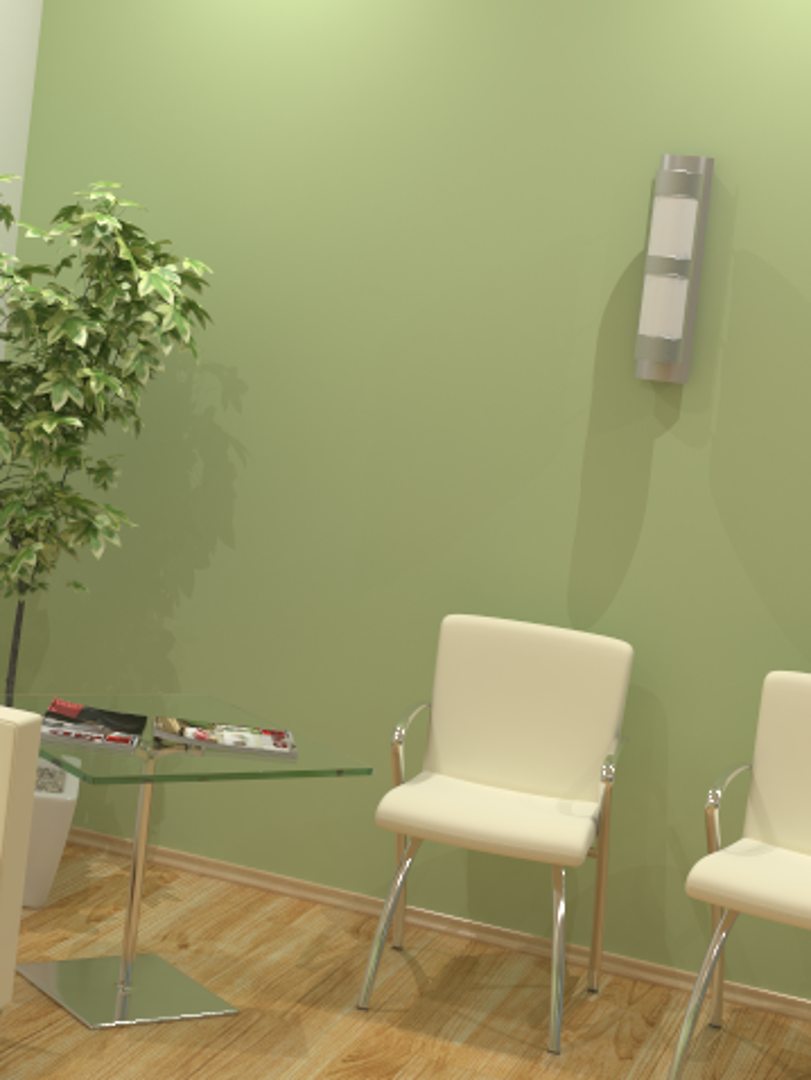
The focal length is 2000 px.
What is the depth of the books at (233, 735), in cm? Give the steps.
Endpoints: (152, 729), (295, 744)
Physical span ≈ 33.1 cm
Span in pixels = sqrt((295 - 152)^2 + (744 - 729)^2) = 144 px
Depth = focal length * physical span / span in pixels = 2000 * 33.1 / 144 = 459.7 cm
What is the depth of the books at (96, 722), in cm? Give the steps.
Endpoints: (42, 715), (147, 736)
Physical span ≈ 24.4 cm
Span in pixels = sqrt((147 - 42)^2 + (736 - 715)^2) = 107 px
Depth = focal length * physical span / span in pixels = 2000 * 24.4 / 107 = 456.1 cm
